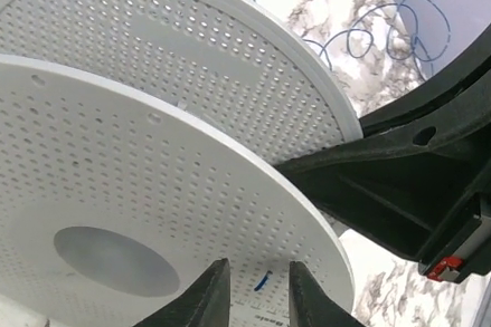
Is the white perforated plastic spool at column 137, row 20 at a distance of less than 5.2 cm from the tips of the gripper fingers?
no

